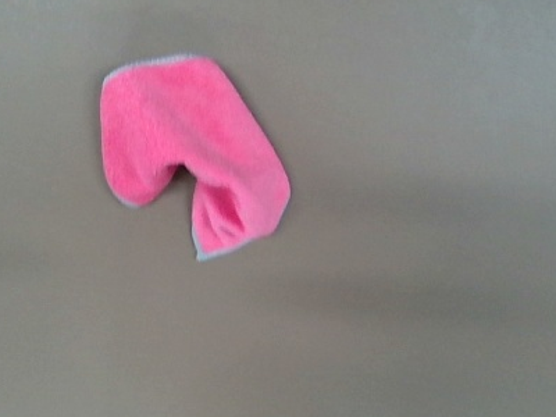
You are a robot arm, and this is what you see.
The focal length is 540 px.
**So how far away from us is pixel (478, 68) in this picture? Answer in inches. Round it.**
20 inches

**Which sits closer to the camera, pixel (96, 205) or pixel (476, 398), in this frame?**
pixel (96, 205)

**What distance is pixel (307, 75) from the camera at? Answer in inches. Round it.**
19 inches

